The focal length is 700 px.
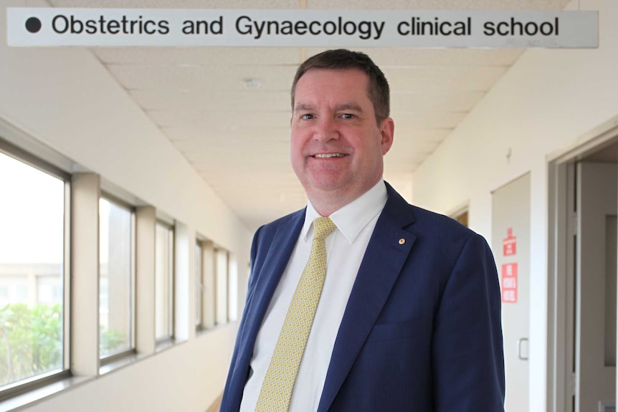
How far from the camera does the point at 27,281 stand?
12.3 feet

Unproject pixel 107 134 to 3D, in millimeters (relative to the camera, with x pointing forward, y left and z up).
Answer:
(4586, 1318, 470)

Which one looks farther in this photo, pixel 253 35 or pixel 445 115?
pixel 445 115

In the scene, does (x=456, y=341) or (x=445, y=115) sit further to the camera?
(x=445, y=115)

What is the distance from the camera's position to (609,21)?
294cm

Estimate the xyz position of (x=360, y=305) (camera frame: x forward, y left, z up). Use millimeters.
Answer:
(1217, -89, -173)

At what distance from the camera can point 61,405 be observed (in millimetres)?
3717

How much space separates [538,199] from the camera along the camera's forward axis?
13.1 feet

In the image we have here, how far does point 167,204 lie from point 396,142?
235 centimetres

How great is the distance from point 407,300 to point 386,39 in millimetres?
1278

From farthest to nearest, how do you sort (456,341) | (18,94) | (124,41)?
(18,94) > (124,41) > (456,341)

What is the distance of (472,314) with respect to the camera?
1192mm

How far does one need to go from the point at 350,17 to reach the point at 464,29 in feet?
1.22

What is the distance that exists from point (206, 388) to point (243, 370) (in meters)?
8.51

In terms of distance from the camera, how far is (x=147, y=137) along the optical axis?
587 centimetres

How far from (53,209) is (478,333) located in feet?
11.4

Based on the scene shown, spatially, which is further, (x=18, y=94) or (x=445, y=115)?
(x=445, y=115)

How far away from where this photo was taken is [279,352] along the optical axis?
4.28ft

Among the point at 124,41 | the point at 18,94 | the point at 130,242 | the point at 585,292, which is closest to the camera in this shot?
the point at 124,41

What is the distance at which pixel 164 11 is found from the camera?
7.45 ft

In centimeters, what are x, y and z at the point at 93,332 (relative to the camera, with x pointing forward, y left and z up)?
(435, 134, -78)

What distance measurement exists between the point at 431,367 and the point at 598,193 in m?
2.96

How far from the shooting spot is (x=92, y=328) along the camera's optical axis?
4.34 m
